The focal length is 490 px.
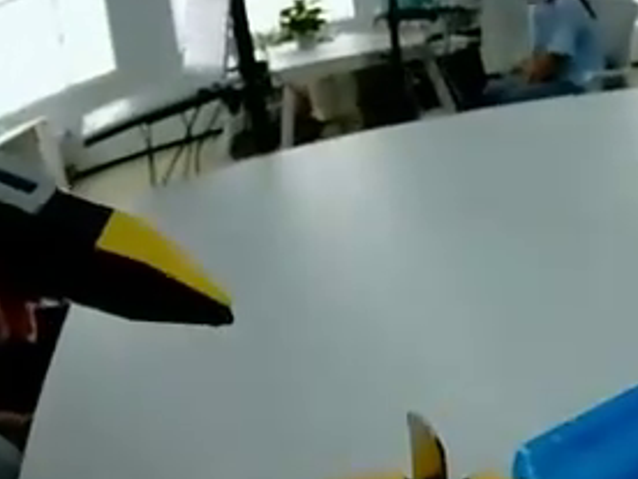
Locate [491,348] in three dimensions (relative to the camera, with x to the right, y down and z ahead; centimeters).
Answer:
(9.8, 6.4, 26.5)

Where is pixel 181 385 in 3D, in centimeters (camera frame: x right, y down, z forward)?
(-9.0, 9.0, 29.3)

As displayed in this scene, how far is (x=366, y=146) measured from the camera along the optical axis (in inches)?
26.24

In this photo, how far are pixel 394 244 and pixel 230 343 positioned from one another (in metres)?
0.160

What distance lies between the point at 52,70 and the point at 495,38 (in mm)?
4198

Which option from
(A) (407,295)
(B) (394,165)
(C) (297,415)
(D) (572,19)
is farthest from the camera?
(D) (572,19)

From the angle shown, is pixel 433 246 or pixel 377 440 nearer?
pixel 377 440

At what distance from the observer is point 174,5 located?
3937 mm

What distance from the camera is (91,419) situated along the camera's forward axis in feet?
0.904

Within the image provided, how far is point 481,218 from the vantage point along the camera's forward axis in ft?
1.353

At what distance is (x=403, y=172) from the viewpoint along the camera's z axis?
1.799 feet

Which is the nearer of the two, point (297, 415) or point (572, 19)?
point (297, 415)

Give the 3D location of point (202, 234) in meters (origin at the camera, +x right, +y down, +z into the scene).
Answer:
(-0.122, -0.004, 0.498)

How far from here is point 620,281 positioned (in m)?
0.287

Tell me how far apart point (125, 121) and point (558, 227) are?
2.026 feet

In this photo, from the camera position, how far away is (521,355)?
0.832 feet

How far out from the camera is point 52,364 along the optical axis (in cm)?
33.9

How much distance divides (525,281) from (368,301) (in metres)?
0.111

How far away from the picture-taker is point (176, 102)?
0.724 meters

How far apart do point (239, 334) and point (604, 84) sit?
2.098m

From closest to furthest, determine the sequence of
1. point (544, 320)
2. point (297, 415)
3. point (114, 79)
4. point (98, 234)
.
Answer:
point (98, 234)
point (297, 415)
point (544, 320)
point (114, 79)

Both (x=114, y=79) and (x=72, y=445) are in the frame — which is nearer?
(x=72, y=445)

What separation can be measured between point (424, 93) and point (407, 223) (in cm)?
205.6
